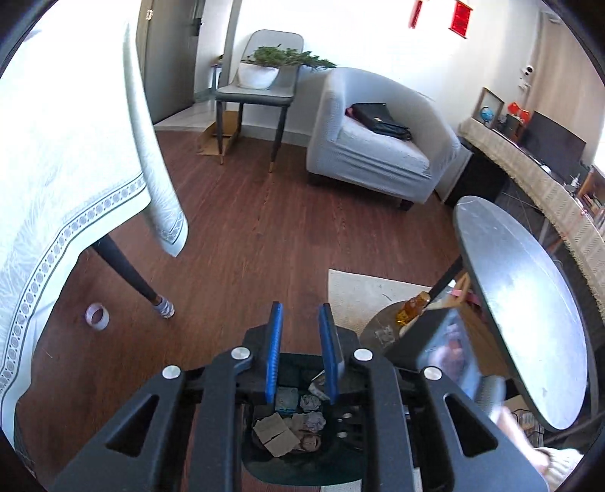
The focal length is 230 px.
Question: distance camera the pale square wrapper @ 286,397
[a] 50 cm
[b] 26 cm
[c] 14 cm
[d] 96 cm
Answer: a

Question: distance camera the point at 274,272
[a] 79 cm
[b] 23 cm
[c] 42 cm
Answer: a

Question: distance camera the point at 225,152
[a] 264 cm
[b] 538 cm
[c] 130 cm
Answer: c

